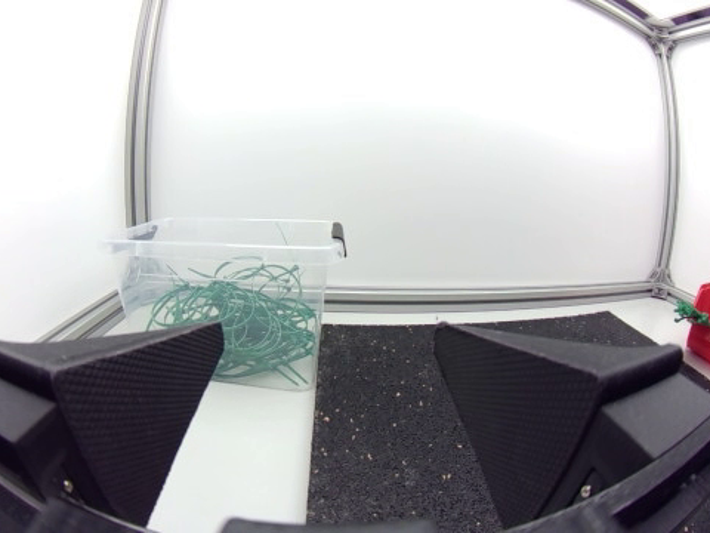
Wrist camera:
Seen from the camera, the spot at [277, 387] lies at a depth of 367 mm.
The Euclidean distance from the spot at [277, 387] to the spot at [582, 332] measures 509 mm.
The distance from the camera to the spot at [404, 203] comes out to 615 mm.
